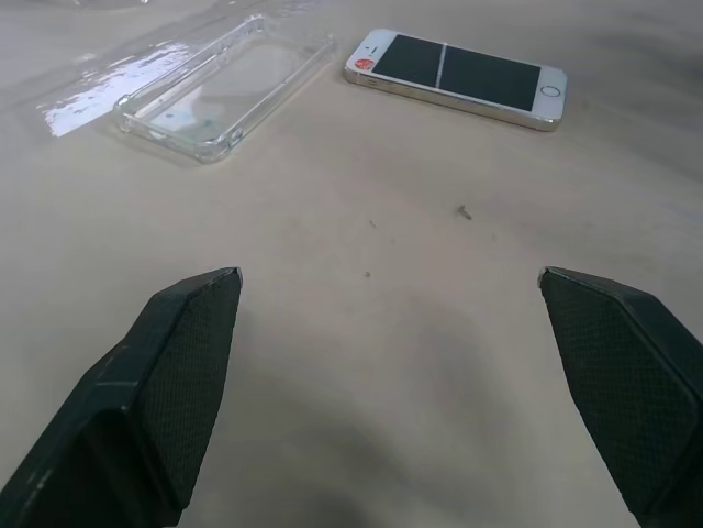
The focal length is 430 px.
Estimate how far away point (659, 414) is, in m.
0.06
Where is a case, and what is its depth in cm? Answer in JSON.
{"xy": [201, 107], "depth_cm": 20.8}
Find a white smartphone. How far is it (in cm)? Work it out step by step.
Pixel: (509, 90)
Opposite edges: (355, 51), (564, 103)
Apparent span = √((564 − 355)² + (103 − 51)²) = 215 px
Actual span ≈ 11.8 cm
Depth = focal length × actual span / apparent span = 430 × 11.8 / 215 = 23.6 cm
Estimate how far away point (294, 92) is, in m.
0.22
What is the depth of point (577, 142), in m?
0.21
